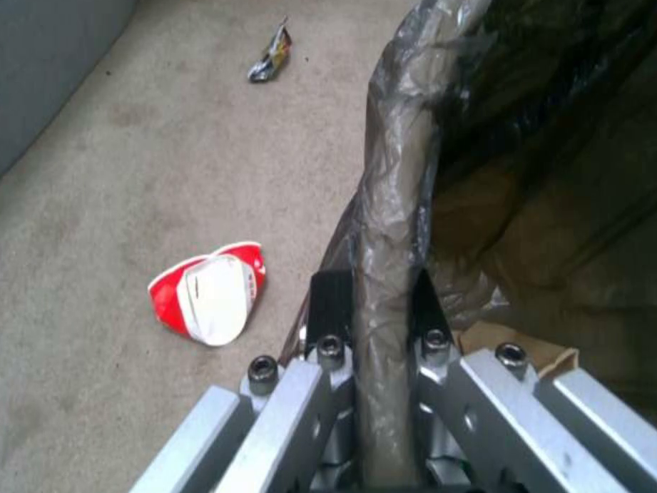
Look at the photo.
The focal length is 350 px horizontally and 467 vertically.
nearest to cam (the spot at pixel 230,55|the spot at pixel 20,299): spot at pixel 20,299
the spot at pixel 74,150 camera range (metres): 0.67
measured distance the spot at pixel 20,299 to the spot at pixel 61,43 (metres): 0.46
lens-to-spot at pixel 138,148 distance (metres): 0.69
